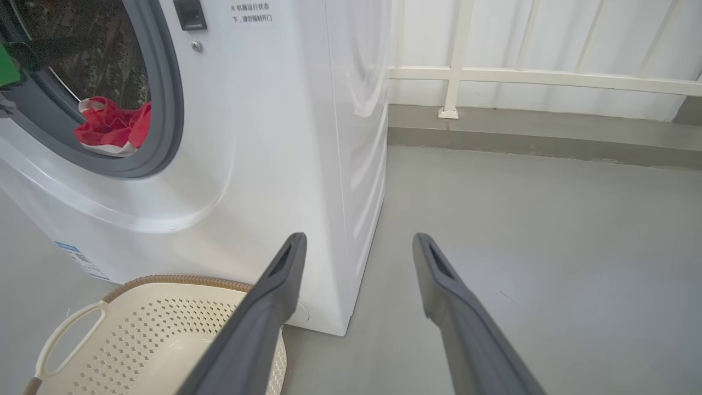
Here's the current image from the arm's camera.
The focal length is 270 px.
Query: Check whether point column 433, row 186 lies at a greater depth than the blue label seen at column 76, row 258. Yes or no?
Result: Yes.
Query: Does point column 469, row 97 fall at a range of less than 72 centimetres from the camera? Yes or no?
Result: No.
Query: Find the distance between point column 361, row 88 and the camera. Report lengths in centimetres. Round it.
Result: 31 centimetres or so.
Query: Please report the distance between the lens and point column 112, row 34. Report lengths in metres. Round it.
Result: Roughly 0.48 metres from the viewpoint.
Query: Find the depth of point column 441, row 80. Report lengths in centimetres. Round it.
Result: It's about 86 centimetres away.
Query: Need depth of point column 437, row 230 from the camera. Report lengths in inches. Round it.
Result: 24 inches, roughly.
